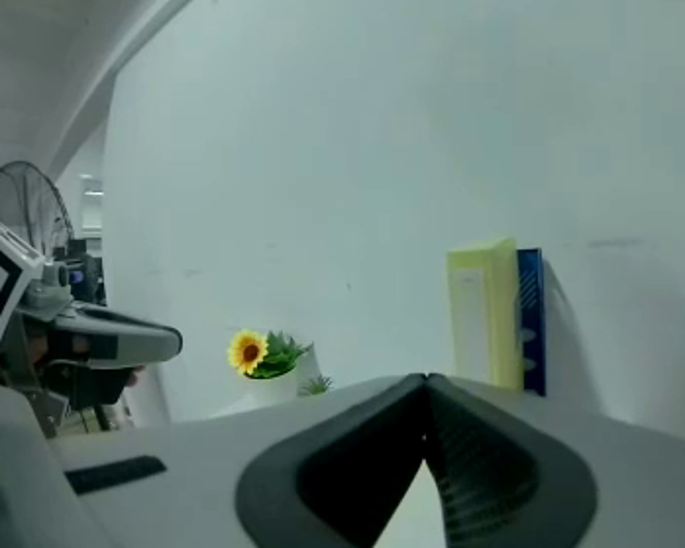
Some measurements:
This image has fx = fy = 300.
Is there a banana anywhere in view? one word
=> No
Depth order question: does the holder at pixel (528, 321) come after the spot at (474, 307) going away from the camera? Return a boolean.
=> True
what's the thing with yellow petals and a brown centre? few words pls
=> A sunflower, probably artificial
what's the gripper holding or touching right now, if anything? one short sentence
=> The gripper isn't holding anything.
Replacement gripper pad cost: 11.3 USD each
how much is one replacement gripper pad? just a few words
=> 11.3 USD
